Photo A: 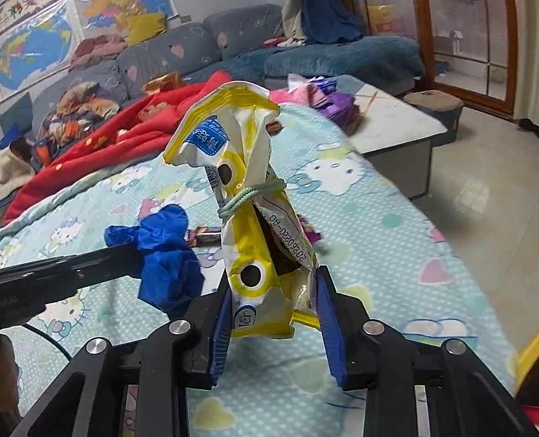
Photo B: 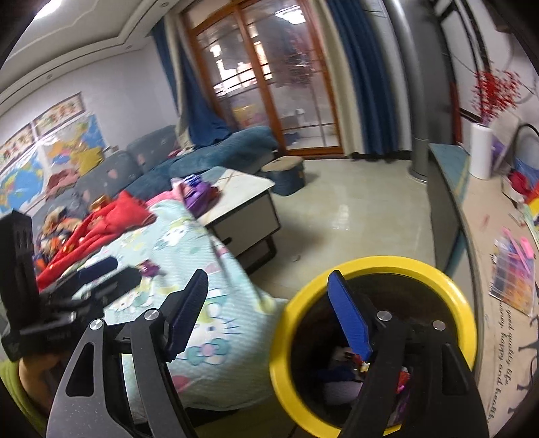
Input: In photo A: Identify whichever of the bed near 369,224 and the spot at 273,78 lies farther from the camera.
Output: The spot at 273,78
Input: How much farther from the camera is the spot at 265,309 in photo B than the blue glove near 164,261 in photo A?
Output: 3.9 inches
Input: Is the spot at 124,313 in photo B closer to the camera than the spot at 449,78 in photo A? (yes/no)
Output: Yes
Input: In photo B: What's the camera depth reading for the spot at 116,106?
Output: 85.8 inches
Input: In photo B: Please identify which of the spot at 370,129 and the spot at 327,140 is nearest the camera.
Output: The spot at 370,129
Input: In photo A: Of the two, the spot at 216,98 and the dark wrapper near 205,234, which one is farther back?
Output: The dark wrapper near 205,234
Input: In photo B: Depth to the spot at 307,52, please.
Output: 63.4 inches
